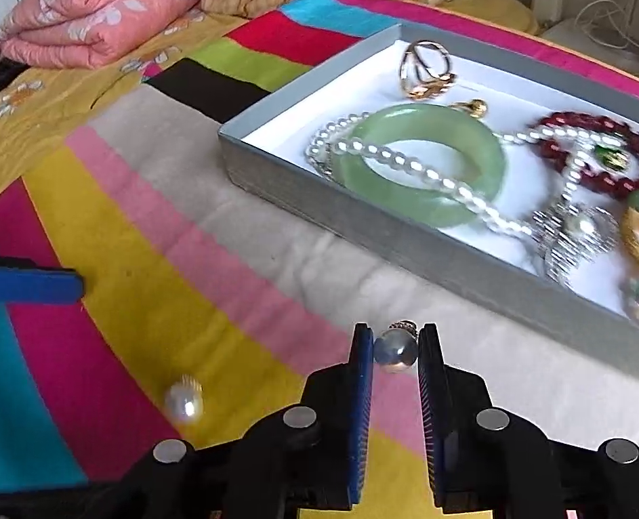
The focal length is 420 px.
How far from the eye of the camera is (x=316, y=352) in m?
0.15

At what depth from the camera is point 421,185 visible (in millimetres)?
164

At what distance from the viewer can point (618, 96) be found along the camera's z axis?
0.19m

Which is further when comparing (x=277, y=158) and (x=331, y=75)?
(x=331, y=75)

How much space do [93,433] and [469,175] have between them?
0.20 m

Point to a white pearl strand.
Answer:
[390, 158]

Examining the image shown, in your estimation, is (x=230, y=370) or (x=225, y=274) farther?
(x=225, y=274)

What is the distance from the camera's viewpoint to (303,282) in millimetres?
169

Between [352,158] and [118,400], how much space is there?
14.2cm

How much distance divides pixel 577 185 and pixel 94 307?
245 millimetres

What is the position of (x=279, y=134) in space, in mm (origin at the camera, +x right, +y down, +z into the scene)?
(-23, -67, 220)

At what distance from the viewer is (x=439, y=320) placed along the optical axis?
5.93 inches

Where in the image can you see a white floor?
[290, 148]

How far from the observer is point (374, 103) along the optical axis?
0.24 m

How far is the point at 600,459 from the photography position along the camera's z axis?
5.7 centimetres

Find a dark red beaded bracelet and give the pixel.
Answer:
[600, 150]

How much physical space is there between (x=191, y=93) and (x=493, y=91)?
0.22 meters

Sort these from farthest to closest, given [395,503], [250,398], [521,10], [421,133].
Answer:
[521,10] > [421,133] > [250,398] > [395,503]

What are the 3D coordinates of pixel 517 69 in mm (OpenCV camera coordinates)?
(125, -124, 228)

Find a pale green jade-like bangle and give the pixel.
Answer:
[482, 151]

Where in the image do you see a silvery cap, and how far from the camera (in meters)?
(397, 349), 0.124 meters

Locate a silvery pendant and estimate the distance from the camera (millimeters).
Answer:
(574, 234), 150 millimeters

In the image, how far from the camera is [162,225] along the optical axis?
20.1 cm
